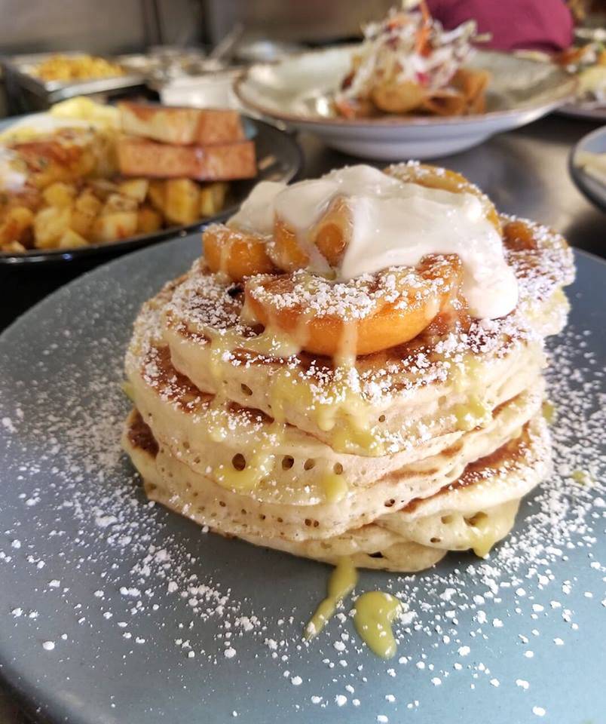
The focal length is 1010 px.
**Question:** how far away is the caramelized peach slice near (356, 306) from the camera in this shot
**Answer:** About 311 mm.

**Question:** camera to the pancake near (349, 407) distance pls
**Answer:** About 309 mm.

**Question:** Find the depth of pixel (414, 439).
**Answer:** About 318 mm.

